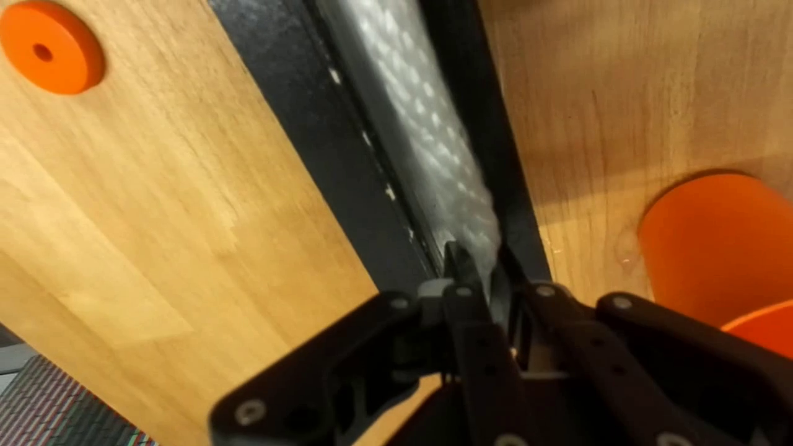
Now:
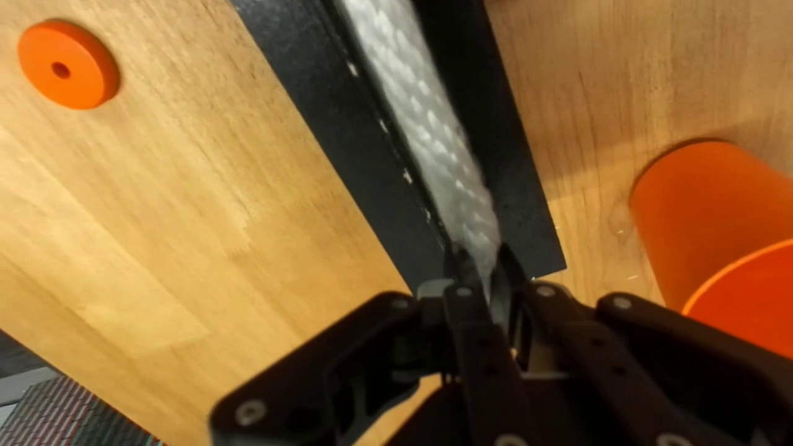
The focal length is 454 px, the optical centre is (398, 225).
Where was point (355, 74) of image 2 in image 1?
[338, 82]
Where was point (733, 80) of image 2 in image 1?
[761, 110]
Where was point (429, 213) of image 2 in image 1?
[411, 231]
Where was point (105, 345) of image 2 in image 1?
[88, 334]
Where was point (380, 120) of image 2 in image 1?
[363, 132]
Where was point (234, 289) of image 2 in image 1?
[219, 288]
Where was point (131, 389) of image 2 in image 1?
[113, 379]
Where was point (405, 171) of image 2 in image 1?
[388, 186]
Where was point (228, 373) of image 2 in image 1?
[211, 371]
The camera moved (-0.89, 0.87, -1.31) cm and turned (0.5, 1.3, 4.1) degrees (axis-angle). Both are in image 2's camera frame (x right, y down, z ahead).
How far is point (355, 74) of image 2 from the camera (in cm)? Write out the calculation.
Same point in image 1: (338, 82)
Lens distortion: small
With the camera's turn undone = (338, 82) rotated by (-0.5, -1.3, -4.1) degrees = (318, 91)
Parallax in x = 318 − 355 = -37 px
Pixels from centre = 318 − 398 = -80 px
Depth = (focal length × move right − pixels from centre × move ahead) ÷ parallax = (454 × (-0.89) − (-80) × (-1.31)) ÷ (-37) = (-404.06 − 104.8) ÷ (-37) = -508.86 ÷ (-37) = 13.8 cm
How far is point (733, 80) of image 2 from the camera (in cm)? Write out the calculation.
Same point in image 1: (761, 110)
Lens distortion: small
With the camera's turn undone = (761, 110) rotated by (-0.5, -1.3, -4.1) degrees = (735, 91)
Parallax in y = 91 − 80 = 11 px
Pixels from centre = 91 − 225 = -134 px
Depth = (focal length × move down − pixels from centre × move ahead) ÷ parallax = (454 × 0.87 − (-134) × (-1.31)) ÷ 11 = (394.98 − 175.54) ÷ 11 = 219.44 ÷ 11 = 19.9 cm
